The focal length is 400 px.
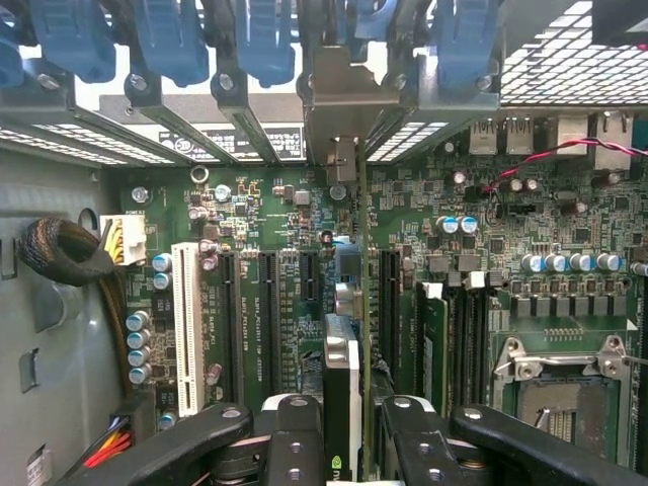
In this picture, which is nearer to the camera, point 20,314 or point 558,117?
point 20,314

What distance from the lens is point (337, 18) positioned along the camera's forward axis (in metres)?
0.09

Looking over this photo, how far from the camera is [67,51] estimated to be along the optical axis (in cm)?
8.1

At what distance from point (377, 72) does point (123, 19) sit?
0.06m

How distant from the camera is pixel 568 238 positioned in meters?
0.21

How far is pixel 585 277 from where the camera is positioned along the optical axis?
21.1cm

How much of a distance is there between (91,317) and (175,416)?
0.07 meters

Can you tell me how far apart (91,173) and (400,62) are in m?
0.16

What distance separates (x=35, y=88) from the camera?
3.60 inches

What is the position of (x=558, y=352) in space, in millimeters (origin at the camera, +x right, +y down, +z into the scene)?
(127, 57, 214)

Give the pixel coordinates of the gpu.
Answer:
(342, 405)

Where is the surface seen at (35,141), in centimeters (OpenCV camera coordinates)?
(-9.3, -3.4, 12.8)

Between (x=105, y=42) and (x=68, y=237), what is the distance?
9.4 centimetres

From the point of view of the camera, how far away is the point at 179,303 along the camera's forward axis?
195 millimetres

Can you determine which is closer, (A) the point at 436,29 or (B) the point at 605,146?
(A) the point at 436,29

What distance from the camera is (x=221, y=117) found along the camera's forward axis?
0.659 feet

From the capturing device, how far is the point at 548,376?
0.697ft

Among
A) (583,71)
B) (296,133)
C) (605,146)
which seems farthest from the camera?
(296,133)
